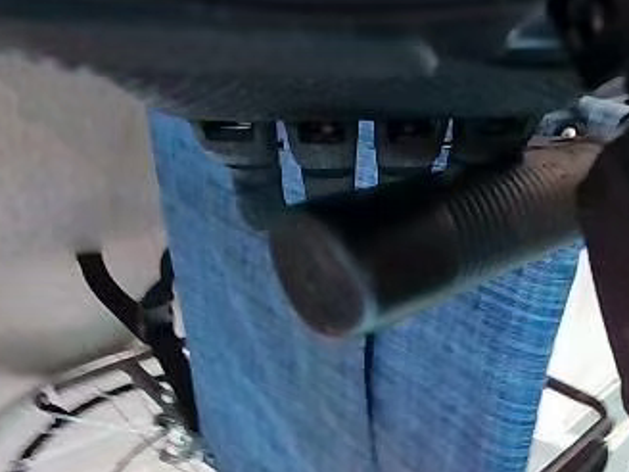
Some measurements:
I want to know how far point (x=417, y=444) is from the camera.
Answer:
Looks like 29.0 centimetres.
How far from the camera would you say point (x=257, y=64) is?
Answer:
The camera is 6.6 centimetres from point (x=257, y=64).
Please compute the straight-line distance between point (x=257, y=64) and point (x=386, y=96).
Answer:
Looks like 1.7 centimetres.
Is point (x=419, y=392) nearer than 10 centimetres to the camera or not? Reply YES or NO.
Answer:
NO
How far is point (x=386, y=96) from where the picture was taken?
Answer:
Around 7.4 centimetres.
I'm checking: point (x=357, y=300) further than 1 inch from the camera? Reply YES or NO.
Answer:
YES
